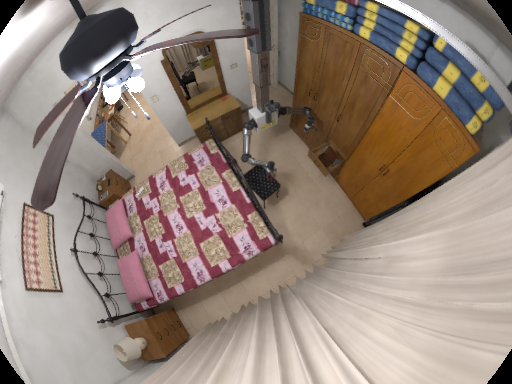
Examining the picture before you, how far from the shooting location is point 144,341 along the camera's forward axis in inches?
48.79

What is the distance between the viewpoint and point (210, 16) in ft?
4.56

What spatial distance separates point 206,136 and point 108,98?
232.0cm

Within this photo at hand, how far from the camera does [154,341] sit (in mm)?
1282

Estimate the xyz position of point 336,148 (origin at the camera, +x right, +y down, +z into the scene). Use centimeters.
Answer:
(105.2, -56.8, 215.9)

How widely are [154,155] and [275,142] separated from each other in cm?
228.0

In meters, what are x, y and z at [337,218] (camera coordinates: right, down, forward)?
(1.170, 0.381, 2.400)

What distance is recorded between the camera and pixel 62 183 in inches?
56.66

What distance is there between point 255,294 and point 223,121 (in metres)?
2.53

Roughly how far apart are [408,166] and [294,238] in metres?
1.67

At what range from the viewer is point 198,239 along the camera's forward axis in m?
1.90

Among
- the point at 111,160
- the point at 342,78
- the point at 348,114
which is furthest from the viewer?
the point at 111,160

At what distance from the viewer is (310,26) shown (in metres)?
1.22

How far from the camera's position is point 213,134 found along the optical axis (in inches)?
86.19

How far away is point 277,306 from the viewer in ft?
4.74

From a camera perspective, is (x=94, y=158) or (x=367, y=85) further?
(x=94, y=158)

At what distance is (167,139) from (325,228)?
126.59 inches

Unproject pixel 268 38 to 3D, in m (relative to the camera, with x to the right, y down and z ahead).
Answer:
(0.099, -1.218, 1.070)

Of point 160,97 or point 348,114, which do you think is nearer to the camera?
point 348,114

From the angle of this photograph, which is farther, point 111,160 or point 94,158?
point 111,160

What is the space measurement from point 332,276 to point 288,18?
3577 millimetres

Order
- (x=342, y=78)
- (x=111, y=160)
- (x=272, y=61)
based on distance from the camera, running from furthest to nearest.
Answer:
(x=272, y=61) → (x=111, y=160) → (x=342, y=78)

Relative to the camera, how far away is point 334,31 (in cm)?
105.6
